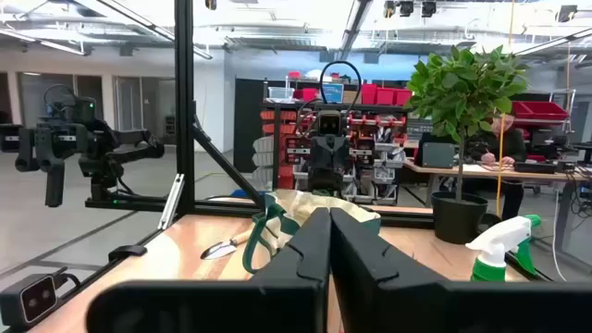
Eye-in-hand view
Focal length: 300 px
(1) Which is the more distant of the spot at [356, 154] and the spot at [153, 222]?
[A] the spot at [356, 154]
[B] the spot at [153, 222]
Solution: [A]
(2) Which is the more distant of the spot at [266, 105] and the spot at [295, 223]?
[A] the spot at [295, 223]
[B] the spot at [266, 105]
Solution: [B]
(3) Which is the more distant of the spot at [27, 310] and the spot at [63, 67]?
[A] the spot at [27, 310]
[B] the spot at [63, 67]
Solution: [B]
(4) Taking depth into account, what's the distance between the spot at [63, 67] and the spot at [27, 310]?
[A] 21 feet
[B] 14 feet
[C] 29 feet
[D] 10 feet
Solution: [A]
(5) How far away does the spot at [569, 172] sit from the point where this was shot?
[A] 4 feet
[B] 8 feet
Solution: [B]
